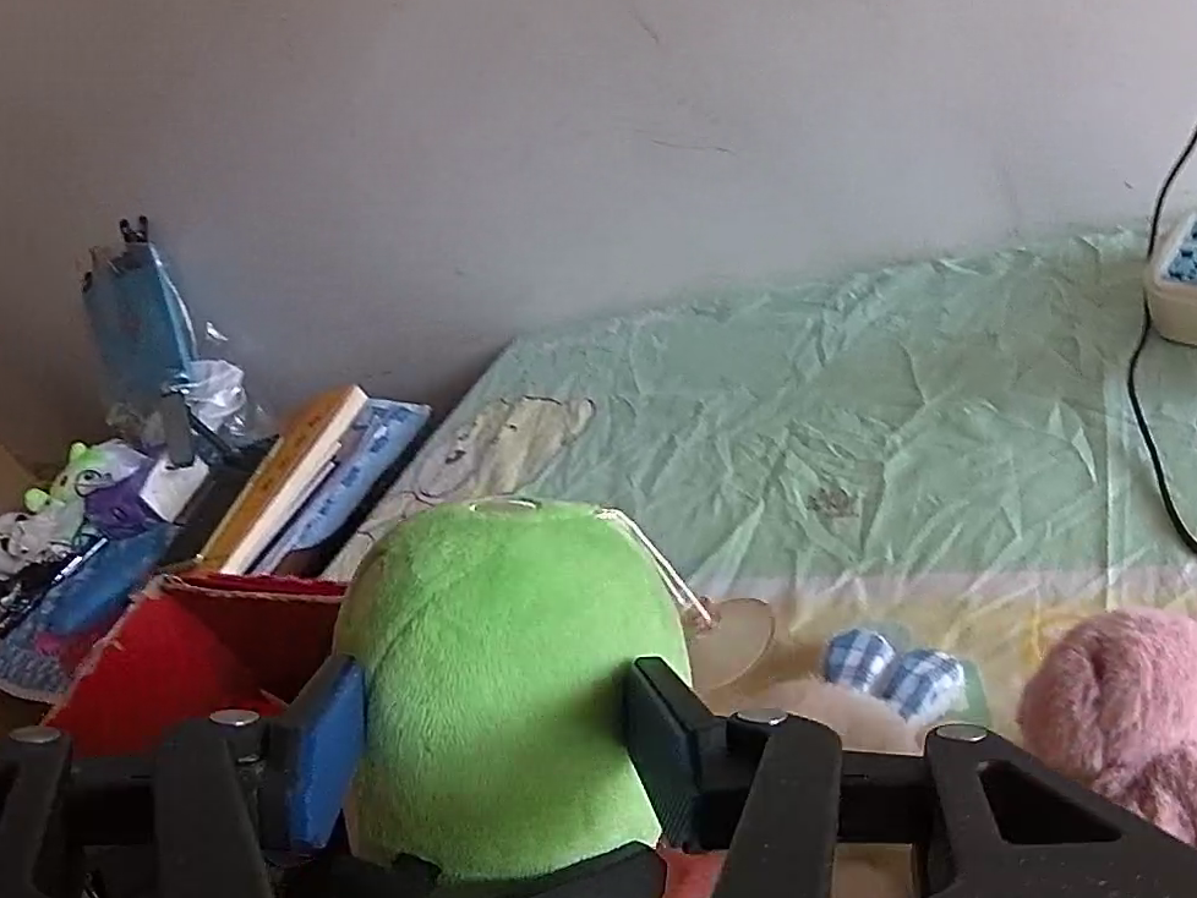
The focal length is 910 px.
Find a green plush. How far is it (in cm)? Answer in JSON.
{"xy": [491, 622], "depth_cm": 13.9}
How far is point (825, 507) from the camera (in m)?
0.470
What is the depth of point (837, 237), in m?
0.621
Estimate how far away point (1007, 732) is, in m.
0.309
